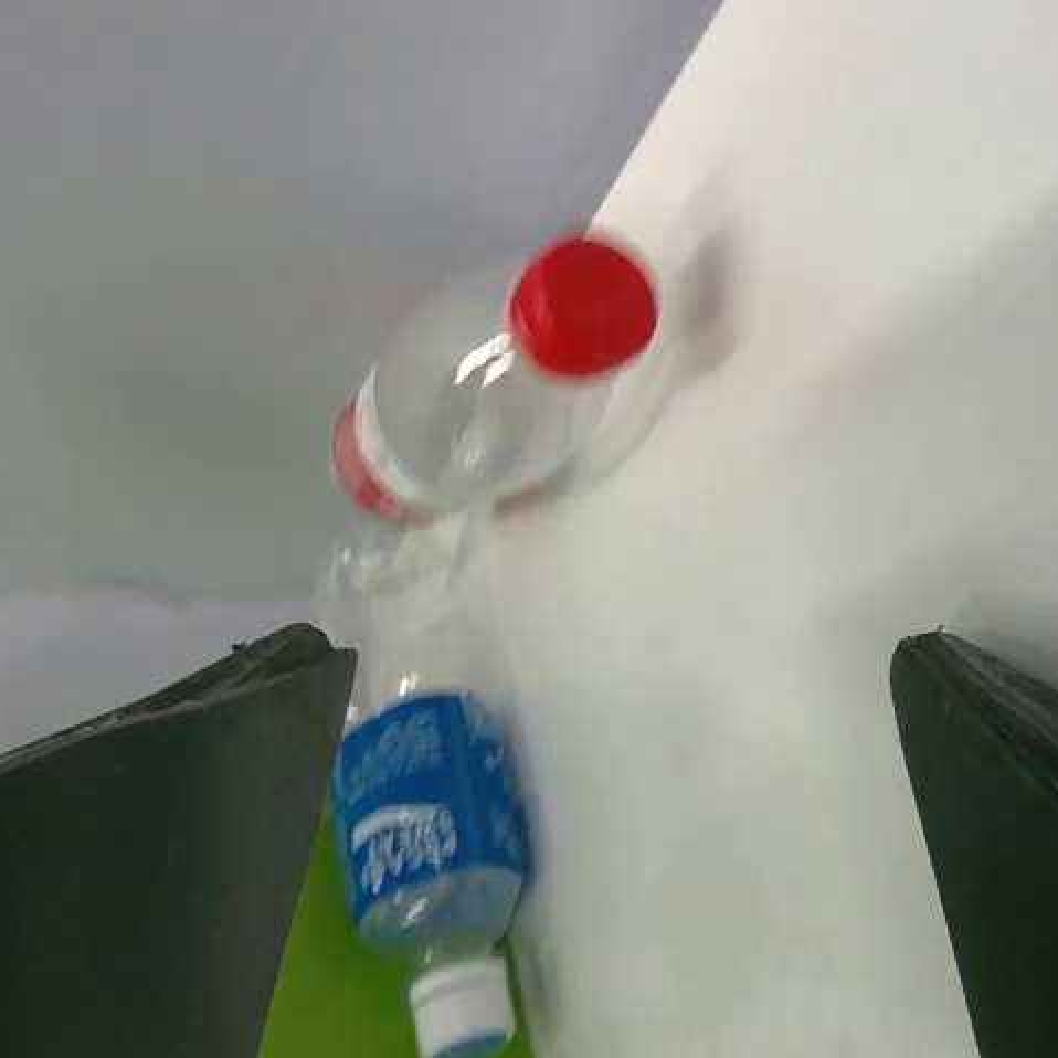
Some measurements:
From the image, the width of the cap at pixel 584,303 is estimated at 3 cm.
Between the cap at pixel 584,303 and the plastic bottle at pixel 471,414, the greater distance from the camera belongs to the plastic bottle.
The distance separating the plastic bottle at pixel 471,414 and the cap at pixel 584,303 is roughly 7 cm.
